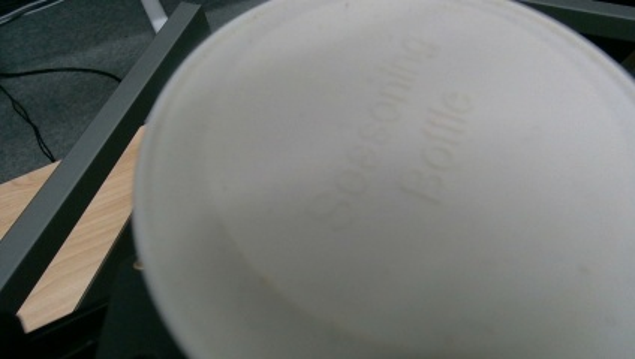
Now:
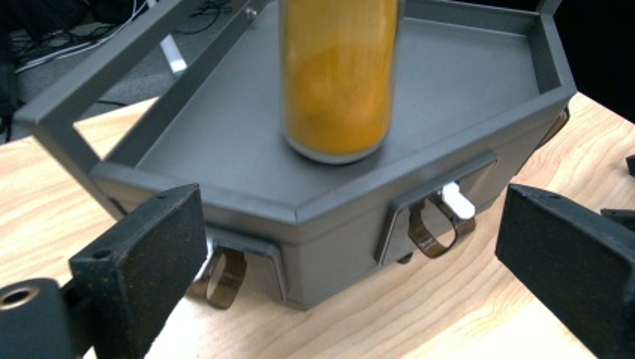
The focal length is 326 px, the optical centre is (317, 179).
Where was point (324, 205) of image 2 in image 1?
out of view
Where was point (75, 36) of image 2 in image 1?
out of view
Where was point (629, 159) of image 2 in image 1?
out of view
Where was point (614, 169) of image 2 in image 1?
out of view
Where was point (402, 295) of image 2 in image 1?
out of view
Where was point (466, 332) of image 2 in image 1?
out of view
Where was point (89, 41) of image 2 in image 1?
out of view
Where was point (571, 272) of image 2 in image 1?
on the gripper
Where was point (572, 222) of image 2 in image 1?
on the gripper
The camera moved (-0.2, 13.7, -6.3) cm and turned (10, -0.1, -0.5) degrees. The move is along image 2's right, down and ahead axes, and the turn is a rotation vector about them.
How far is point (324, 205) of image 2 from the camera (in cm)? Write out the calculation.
In image 1: out of view, so can't triangulate
Depth ≈ 15.2 cm
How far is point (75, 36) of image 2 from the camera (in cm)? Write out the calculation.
In image 1: out of view, so can't triangulate
Depth ≈ 203.3 cm
